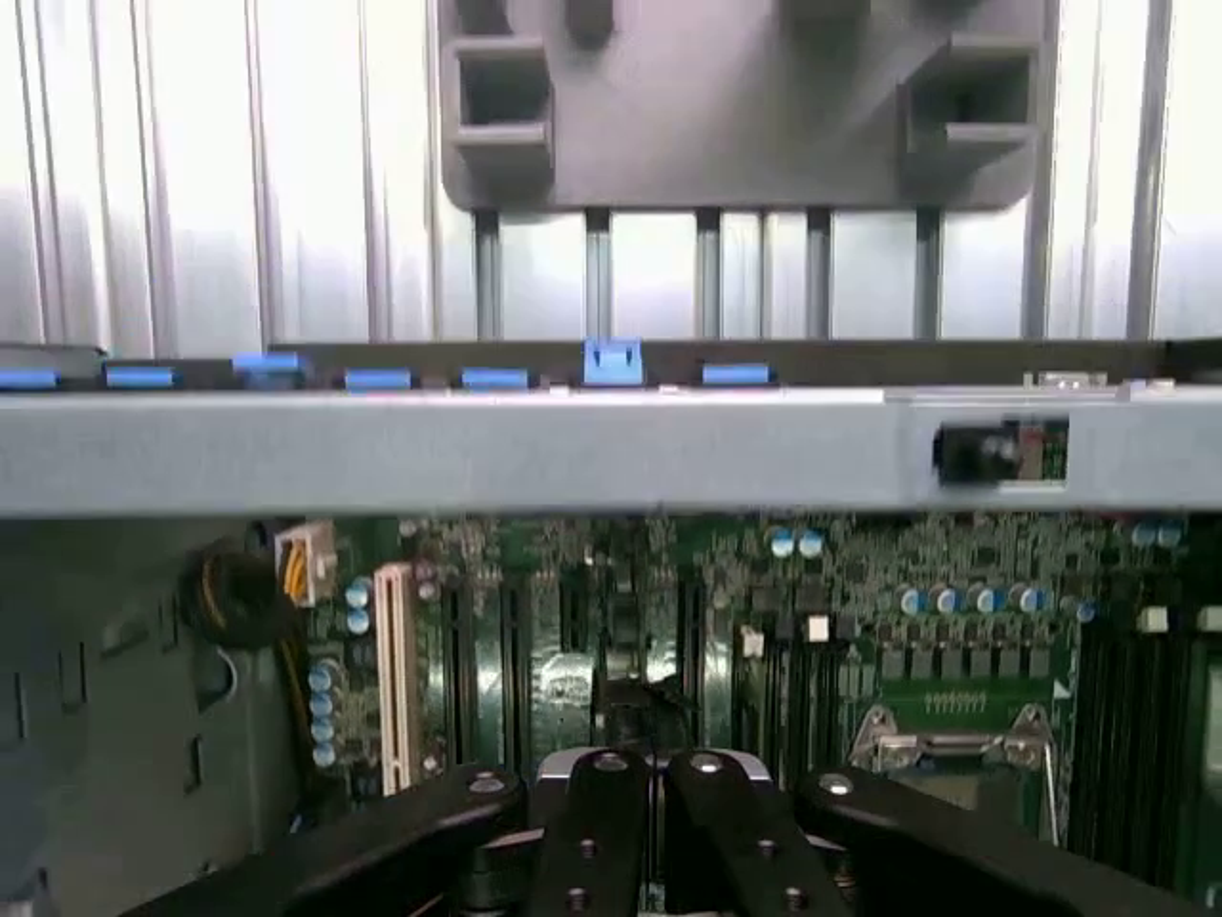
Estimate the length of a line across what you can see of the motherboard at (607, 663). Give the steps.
Real size: about 27.4 cm
Opposite edges: (310, 655), (1078, 677)
Size in the image = sqrt((1078 - 310)^2 + (677 - 655)^2) = 768 px
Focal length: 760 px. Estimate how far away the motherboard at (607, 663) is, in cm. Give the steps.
Distance = focal length * real size / size in the image = 760 * 27.4 / 768 = 27.1 cm
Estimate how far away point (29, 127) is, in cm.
26.3
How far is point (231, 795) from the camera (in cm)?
22.9
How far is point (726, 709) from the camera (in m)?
0.27
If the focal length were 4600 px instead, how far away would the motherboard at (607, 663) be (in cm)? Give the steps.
Distance = focal length * real size / size in the image = 4600 * 27.4 / 768 = 164.1 cm
